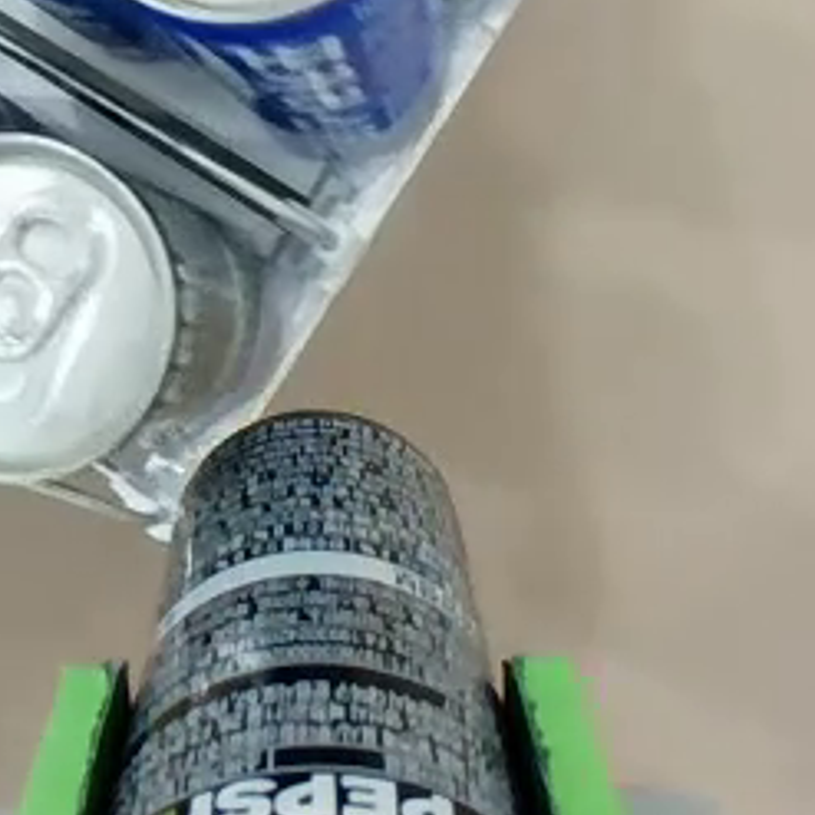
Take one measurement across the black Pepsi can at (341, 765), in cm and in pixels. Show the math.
True span ~ 4.2 cm
Endpoints: (123, 765), (509, 765)
Span in the image = 509 - 123 = 386 px
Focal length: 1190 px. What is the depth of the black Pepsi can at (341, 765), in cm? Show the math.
Depth = focal length * true span / span in the image = 1190 * 4.2 / 386 = 12.9 cm
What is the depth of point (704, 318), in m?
0.29
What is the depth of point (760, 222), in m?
0.28
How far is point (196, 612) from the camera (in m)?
0.14
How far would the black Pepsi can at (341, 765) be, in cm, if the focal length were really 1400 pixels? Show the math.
Depth = focal length * true span / span in the image = 1400 * 4.2 / 386 = 15.2 cm
